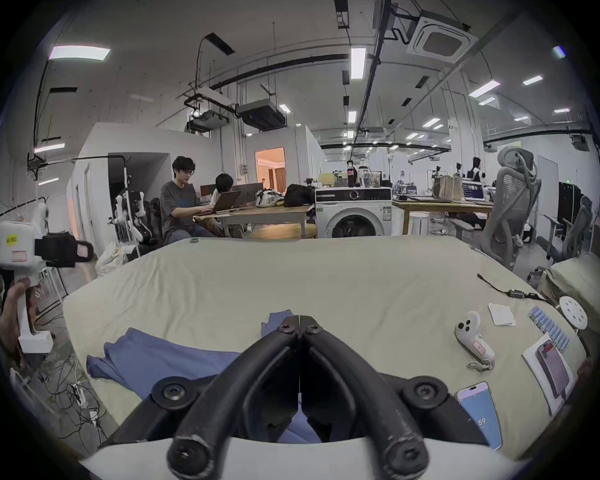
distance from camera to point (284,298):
49.8 cm
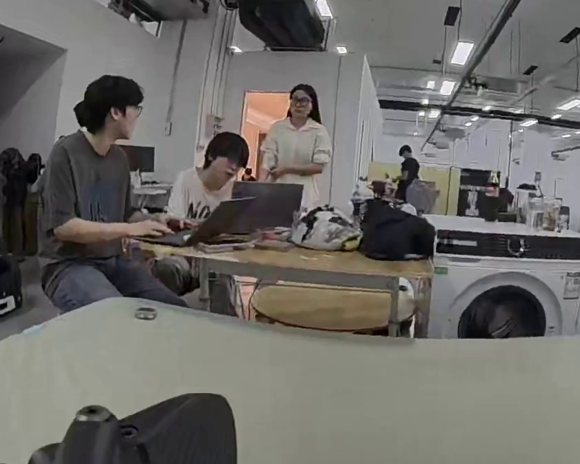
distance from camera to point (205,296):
161.8 cm
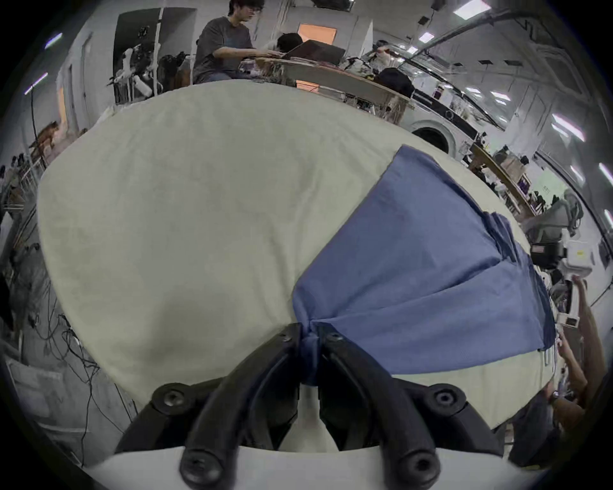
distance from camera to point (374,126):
46.8 cm
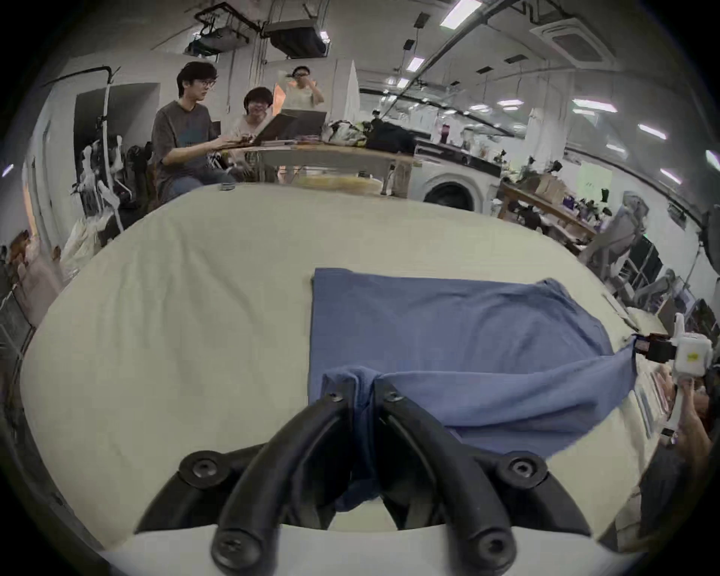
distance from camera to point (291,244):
40.4 cm
